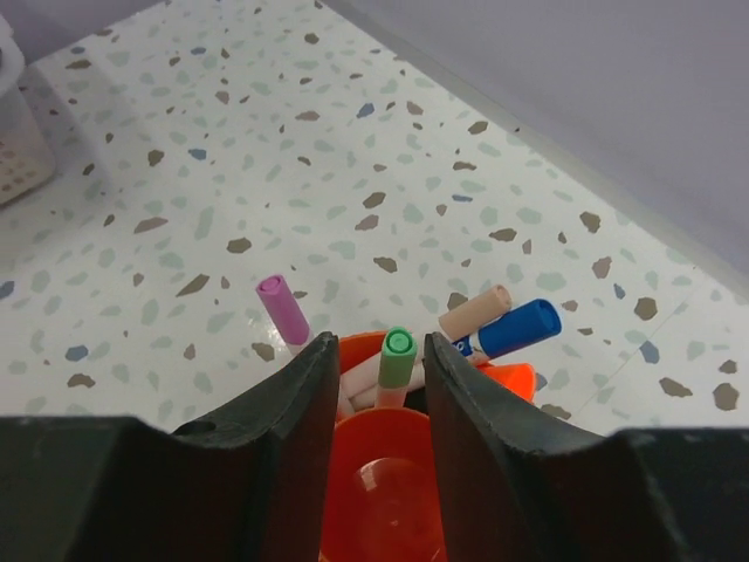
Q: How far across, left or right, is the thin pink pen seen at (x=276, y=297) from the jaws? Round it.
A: 4 cm left.
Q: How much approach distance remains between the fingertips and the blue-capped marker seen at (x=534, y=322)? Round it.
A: Roughly 2 cm.
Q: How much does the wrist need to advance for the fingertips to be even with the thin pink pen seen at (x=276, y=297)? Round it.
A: Roughly 3 cm.
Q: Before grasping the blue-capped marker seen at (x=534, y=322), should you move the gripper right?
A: Yes.
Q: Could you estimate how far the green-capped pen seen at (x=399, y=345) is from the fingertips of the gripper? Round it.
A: 1 cm away.
